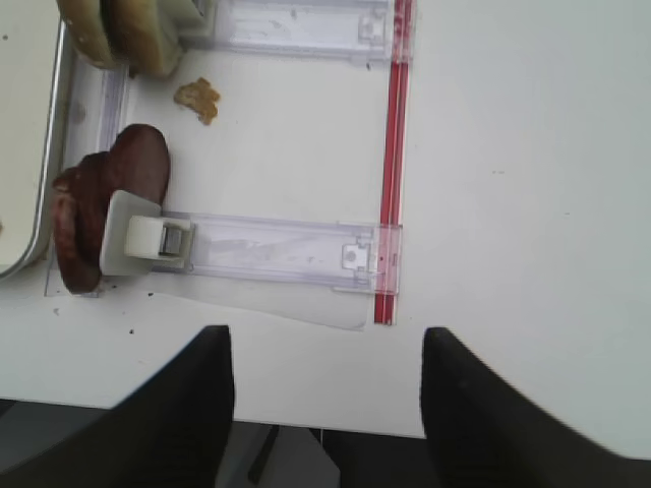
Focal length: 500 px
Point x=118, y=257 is 50 mm above the work surface.
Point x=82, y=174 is 51 mm above the work surface.
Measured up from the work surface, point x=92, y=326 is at 0 mm.
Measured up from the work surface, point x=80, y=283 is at 43 mm.
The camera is 276 mm above the work surface.
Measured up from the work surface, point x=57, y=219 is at 58 mm.
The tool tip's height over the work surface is 154 mm.
